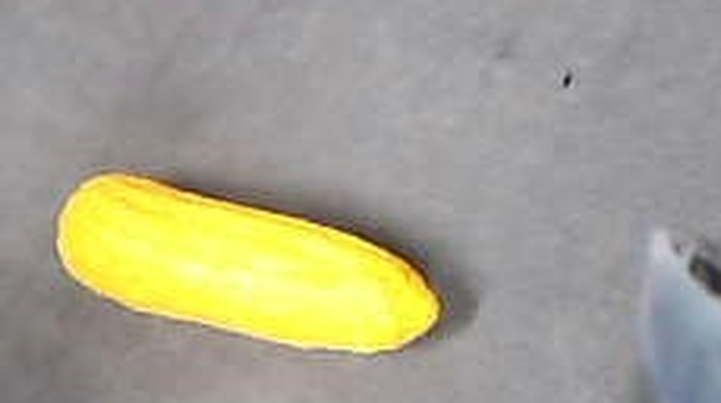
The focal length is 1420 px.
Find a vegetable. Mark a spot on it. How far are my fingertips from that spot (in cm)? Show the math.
Where the fingertips would meet: pixel (175, 281), depth ≈ 13.4 cm
Vegetable: pixel (168, 250), depth ≈ 47.0 cm
Ahead = object depth - fingertip depth = 47.0 - 13.4 = 33.6 cm
Right of the fingertips ≈ -0.3 cm
Down from the fingertips ≈ 5.5 cm
Distance = √(ahead² + right² + down²) = √(33.6² + (-0.3)² + 5.5²) = 34.0 cm
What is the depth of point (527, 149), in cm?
48.3
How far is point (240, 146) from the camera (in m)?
0.525
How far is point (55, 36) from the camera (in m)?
0.581
